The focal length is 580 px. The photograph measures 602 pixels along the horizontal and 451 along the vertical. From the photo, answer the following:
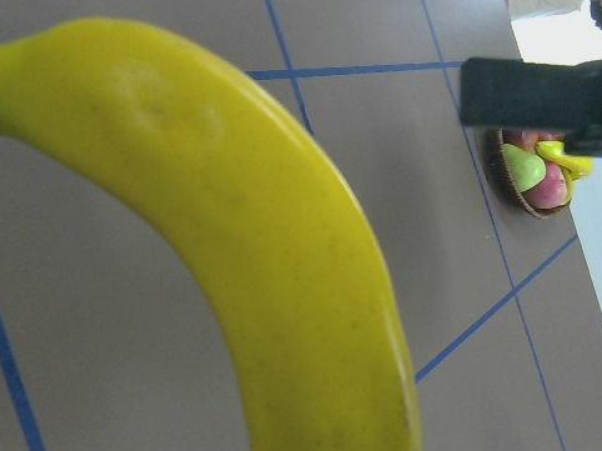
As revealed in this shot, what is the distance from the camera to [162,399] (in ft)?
1.521

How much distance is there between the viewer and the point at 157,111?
115 millimetres

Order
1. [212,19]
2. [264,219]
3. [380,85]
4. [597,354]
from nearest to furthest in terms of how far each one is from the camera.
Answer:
[264,219]
[212,19]
[380,85]
[597,354]

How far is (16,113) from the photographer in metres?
0.125

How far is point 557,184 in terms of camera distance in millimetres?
1032

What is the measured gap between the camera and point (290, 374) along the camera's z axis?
0.114m

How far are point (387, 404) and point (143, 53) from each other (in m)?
0.087

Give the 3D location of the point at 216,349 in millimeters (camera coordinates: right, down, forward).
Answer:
(-75, 110, 512)

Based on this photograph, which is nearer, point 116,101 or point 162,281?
point 116,101

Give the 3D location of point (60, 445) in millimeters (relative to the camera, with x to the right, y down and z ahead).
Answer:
(-167, 153, 398)

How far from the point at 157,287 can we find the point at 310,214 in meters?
0.389

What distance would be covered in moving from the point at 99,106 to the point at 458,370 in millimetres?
769

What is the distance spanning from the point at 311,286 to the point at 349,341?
0.51 inches

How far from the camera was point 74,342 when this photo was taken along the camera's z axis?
42.0 centimetres

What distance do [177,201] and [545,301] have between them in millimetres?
1082

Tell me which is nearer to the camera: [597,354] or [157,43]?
[157,43]

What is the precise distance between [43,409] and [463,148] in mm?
766

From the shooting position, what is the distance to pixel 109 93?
11.6 centimetres

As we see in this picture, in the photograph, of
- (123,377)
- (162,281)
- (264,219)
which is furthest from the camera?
(162,281)

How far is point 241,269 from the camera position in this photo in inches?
4.53

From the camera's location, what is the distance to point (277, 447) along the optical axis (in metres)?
0.117

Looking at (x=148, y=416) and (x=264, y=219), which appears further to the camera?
(x=148, y=416)

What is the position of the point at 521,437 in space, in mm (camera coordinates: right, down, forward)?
(338, 327, 899)
